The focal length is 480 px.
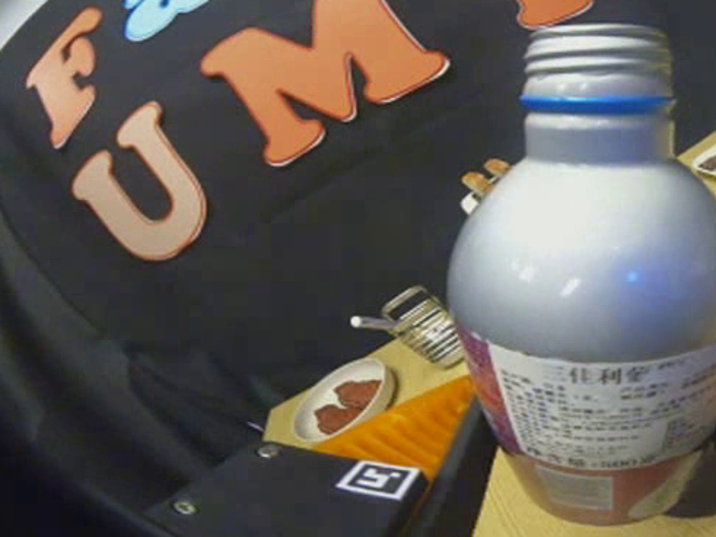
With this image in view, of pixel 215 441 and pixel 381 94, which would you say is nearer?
pixel 381 94

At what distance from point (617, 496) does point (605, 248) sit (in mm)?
81

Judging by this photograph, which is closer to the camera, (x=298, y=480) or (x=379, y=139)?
(x=298, y=480)

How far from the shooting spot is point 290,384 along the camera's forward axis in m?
0.832

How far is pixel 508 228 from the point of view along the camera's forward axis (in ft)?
0.267

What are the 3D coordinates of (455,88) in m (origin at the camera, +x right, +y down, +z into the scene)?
(0.119, -0.280, 0.604)

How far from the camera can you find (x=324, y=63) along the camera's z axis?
2.034 feet

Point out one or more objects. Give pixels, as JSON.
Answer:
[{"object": "wire whisk-like utensil", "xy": [422, 323]}]

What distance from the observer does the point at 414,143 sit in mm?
644

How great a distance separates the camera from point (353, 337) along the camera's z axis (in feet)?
2.535

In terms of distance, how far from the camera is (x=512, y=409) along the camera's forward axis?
0.094m

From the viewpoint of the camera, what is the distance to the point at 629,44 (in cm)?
6.3

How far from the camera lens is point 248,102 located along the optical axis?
0.662m

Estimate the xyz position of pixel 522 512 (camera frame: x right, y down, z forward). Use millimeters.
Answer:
(83, 185, 263)

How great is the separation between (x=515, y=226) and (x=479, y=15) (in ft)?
2.042

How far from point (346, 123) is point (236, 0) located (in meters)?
0.291

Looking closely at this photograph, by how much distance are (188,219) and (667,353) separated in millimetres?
761

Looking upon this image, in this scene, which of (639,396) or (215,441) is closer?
(639,396)
